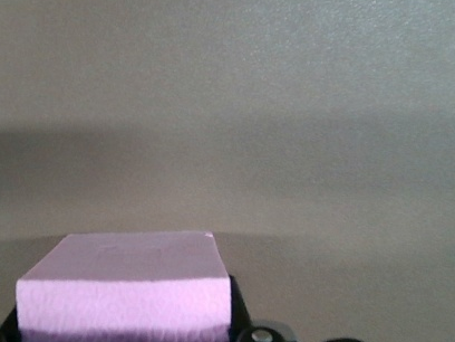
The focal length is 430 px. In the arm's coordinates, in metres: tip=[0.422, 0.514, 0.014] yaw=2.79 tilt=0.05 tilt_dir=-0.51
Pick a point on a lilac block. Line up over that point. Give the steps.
Lilac block: at (125, 281)
Going straight down, the gripper lands at: (134, 292)
Offset right in the picture ≈ 0.003 m
Offset up in the picture ≈ 0.027 m
Picture right, in the arm's axes = (cos(yaw), sin(yaw)) = (cos(2.79), sin(2.79)) = (-0.939, 0.344)
Picture up, in the arm's axes = (-sin(yaw), cos(yaw)) = (-0.344, -0.939)
Move = offset right × picture right + offset up × picture up = 0.003 × (-0.939, 0.344) + 0.027 × (-0.344, -0.939) = (-0.012, -0.024) m
Target = tip + move = (0.422, 0.514) + (-0.012, -0.024) = (0.410, 0.490) m
Distance to move = √((-0.012)² + (-0.024)²) = 0.027 m
Lined up to begin with (within 0.02 m)? 0.027 ≥ 0.02, so no
